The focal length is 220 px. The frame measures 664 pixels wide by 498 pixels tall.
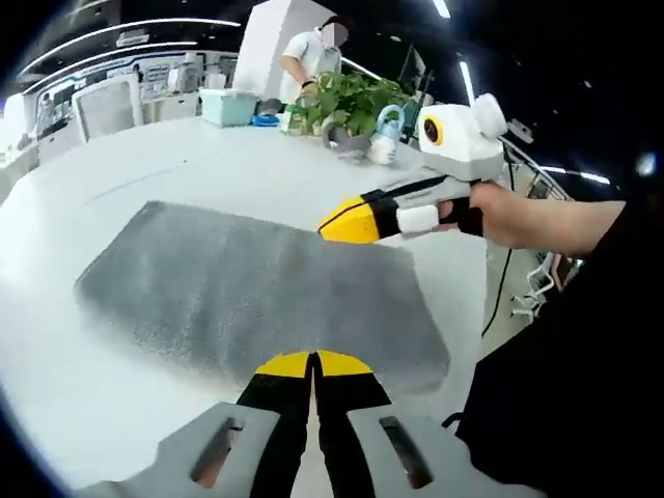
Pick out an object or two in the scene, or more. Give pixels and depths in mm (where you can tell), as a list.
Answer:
- leafy green plant (353,100): 550 mm
- grey towel (249,291): 186 mm
- small light-blue bottle (386,135): 604 mm
- person (312,57)
- pale teal bin (228,106): 581 mm

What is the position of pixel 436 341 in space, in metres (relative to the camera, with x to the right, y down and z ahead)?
(0.124, 0.096, 0.201)

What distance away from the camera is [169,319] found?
0.456 ft

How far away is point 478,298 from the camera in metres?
0.280

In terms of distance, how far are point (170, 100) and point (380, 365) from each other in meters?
2.670

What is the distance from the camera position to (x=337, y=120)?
59.1 cm

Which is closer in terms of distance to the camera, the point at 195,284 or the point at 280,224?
the point at 195,284

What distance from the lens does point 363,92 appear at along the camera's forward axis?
0.526 meters

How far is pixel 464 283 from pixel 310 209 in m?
0.272

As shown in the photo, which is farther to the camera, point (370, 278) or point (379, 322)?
point (370, 278)

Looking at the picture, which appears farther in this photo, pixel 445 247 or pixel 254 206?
pixel 445 247

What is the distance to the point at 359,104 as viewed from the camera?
553mm

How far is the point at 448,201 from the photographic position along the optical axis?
15.4 cm

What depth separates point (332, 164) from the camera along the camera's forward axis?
526 mm

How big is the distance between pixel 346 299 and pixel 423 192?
122 millimetres

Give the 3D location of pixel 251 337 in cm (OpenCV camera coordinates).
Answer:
(-5.4, 6.5, 15.4)

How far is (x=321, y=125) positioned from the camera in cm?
63.7

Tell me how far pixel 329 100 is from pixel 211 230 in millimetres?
589
